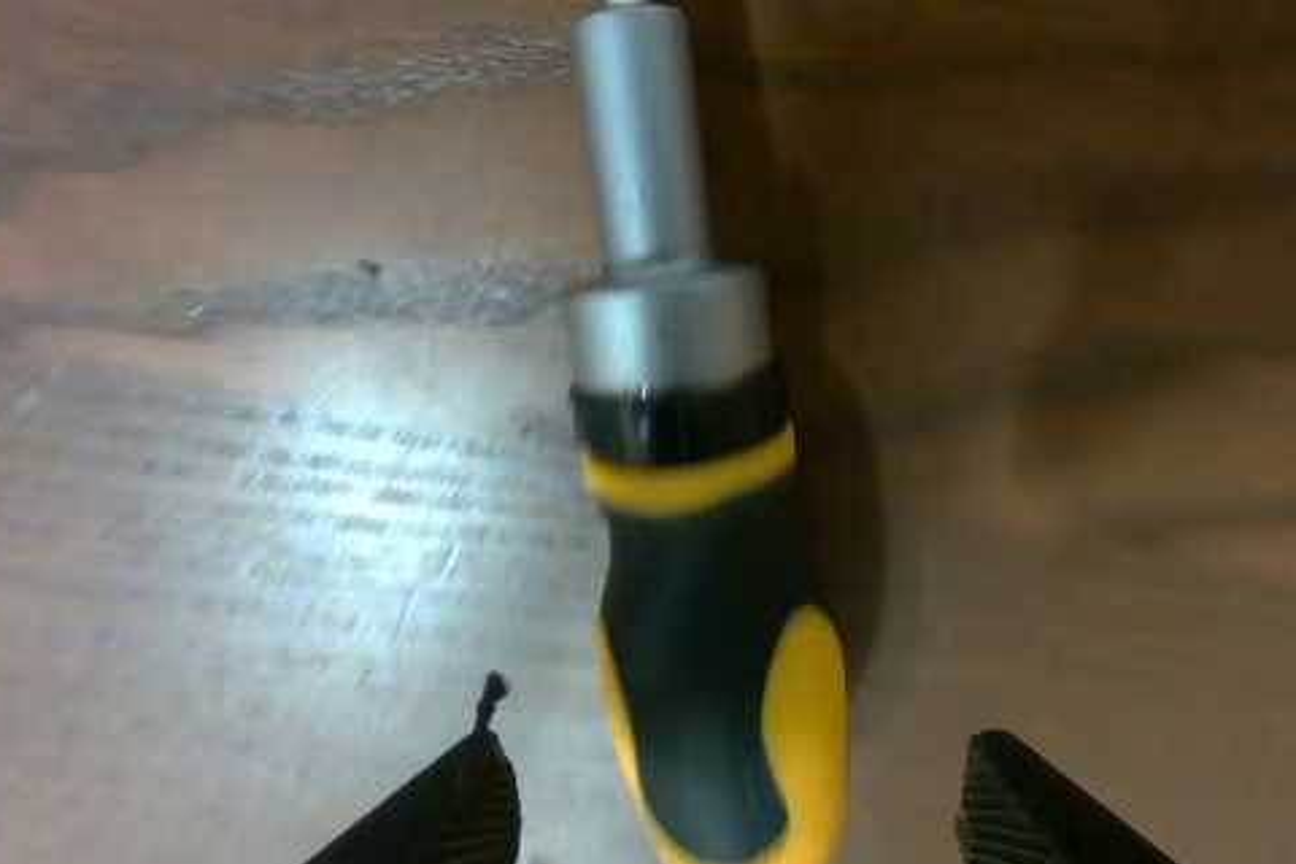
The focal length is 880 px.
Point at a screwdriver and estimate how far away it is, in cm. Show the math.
Position in the image: (722, 662)
Opposite edges: (585, 480), (792, 442)
Apparent span = sqrt((792 - 585)^2 + (480 - 442)^2) = 210 px
Real span: about 2.4 cm
Distance from the camera = focal length * real span / apparent span = 880 * 2.4 / 210 = 10.1 cm
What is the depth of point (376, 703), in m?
0.138
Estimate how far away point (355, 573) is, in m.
0.128
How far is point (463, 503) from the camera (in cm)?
12.2
